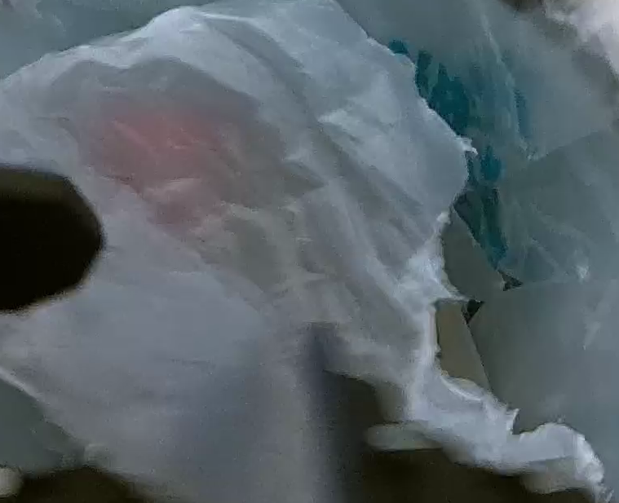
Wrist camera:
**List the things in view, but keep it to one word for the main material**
Plastic

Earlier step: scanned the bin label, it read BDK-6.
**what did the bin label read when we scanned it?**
It read BDK-6.

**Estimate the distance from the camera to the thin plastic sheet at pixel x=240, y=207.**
9 cm.

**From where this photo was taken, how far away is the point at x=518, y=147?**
11 cm.

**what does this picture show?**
A close-up of crumpled, thin whitish plastic with a faint pink patch and a torn edge, next to more translucent plastic with teal markings, with dark shapes at the left and bottom.

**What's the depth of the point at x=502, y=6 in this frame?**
9 cm.

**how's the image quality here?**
It's soft and a bit blurry, with dull lighting.

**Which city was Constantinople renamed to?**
Constantinople is now called Istanbul.

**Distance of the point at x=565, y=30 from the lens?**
8 cm.

